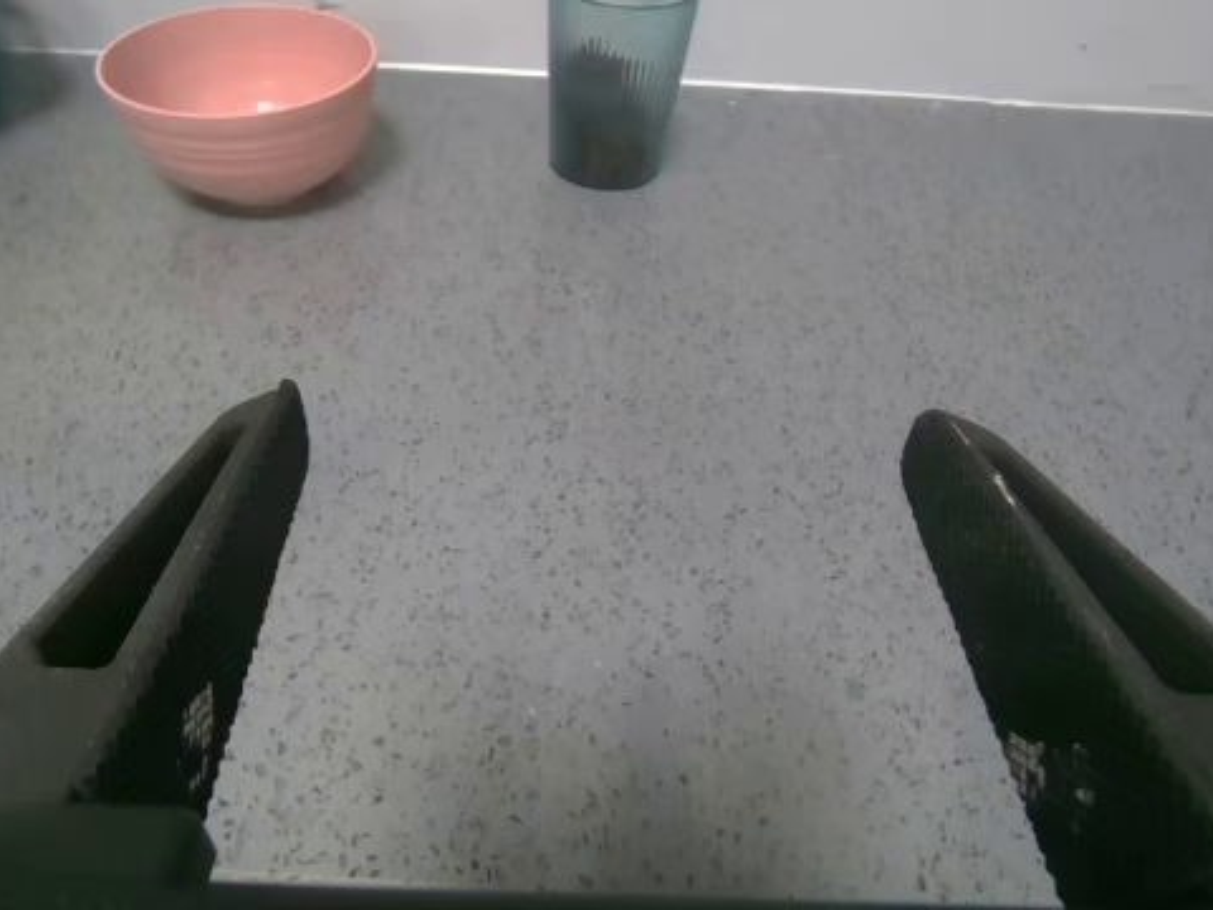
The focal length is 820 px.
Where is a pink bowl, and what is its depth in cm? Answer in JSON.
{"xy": [233, 84], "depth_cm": 50.4}
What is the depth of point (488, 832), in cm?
24.9
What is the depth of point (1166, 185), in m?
0.540
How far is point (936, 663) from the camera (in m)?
0.294
